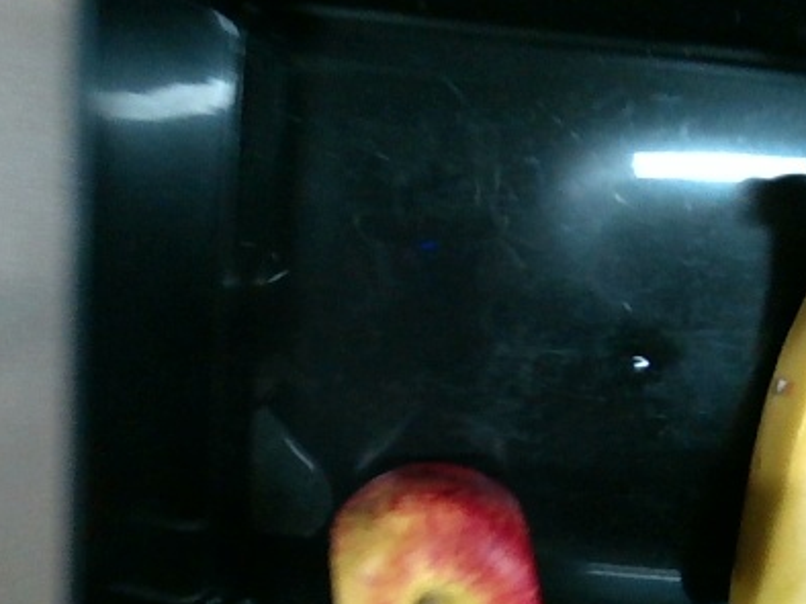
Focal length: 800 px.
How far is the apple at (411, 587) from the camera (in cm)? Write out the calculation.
Real size: about 6.0 cm
Endpoints: (333, 599), (537, 570)
Size in pixels = sqrt((537 - 333)^2 + (599 - 570)^2) = 206 px
Depth = focal length * real size / size in pixels = 800 * 6.0 / 206 = 23.3 cm
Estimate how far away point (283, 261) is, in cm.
27.8
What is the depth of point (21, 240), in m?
0.280
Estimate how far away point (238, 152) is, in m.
0.271
